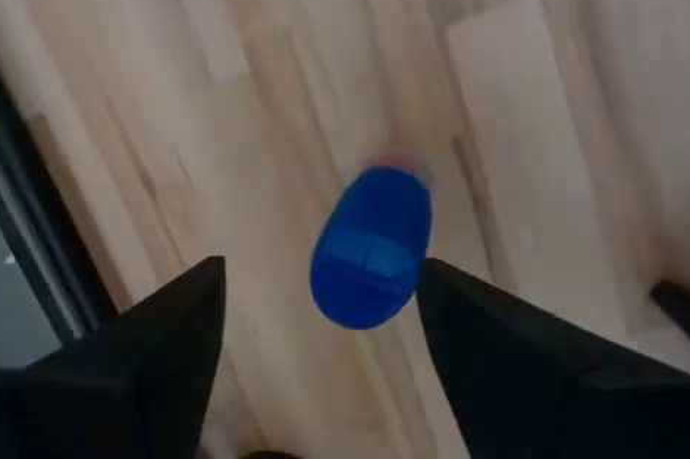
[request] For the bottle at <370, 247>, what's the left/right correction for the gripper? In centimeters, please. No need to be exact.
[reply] right: 2 cm
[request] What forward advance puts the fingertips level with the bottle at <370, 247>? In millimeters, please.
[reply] 55 mm
